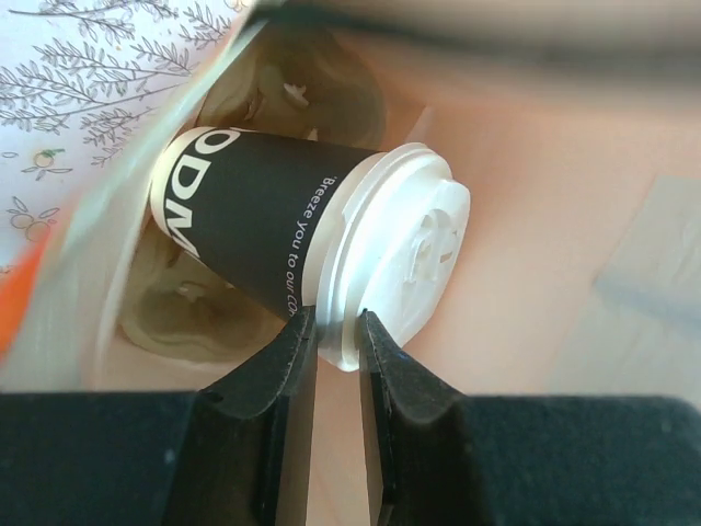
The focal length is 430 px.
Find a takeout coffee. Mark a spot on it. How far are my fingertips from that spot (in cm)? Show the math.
Where the fingertips would meet: at (338, 319), depth ≈ 14.9 cm
Takeout coffee: at (344, 230), depth ≈ 13.0 cm
Ahead = object depth − fingertip depth = 13.0 − 14.9 = -1.9 cm
Right of the fingertips ≈ 0.2 cm
Down from the fingertips ≈ -2.9 cm
Distance = √(ahead² + right² + down²) = √((-1.9)² + 0.2² + (-2.9)²) = 3.5 cm
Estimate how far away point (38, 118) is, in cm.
21.8
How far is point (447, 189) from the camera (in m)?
0.151
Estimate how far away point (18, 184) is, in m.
0.225
